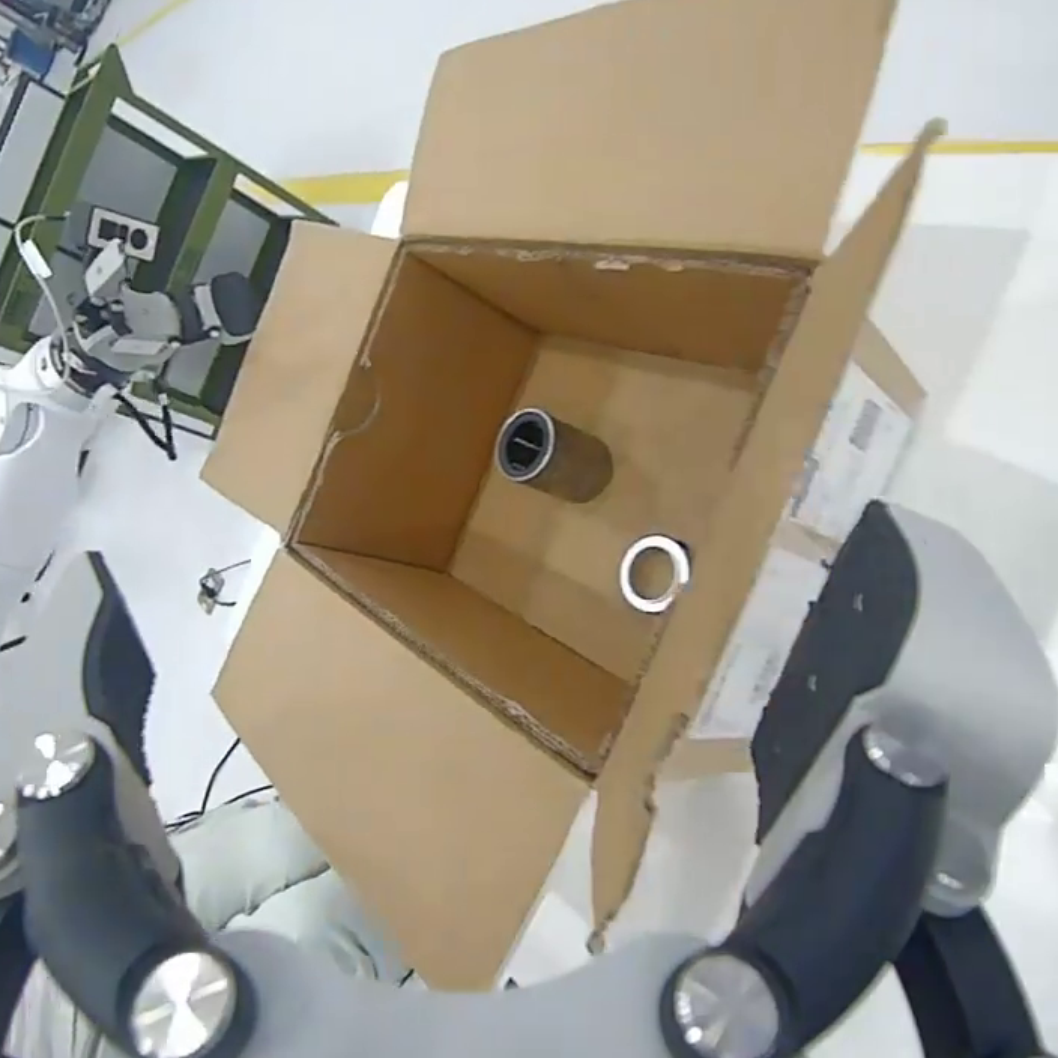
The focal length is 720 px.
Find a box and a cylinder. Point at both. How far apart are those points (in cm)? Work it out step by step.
Box: pixel (397, 400), depth ≈ 53.2 cm
Cylinder: pixel (556, 457), depth ≈ 49.0 cm
Offset across the image ≈ 12.2 cm
Depth offset = 53.2 - 49.0 = 4.2 cm
Distance = sqrt(offset across the image^2 + depth offset^2) = sqrt(12.2^2 + 4.2^2) = 12.9 cm
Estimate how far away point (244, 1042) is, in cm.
5.5
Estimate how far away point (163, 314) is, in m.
0.576
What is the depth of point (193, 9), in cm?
393.9
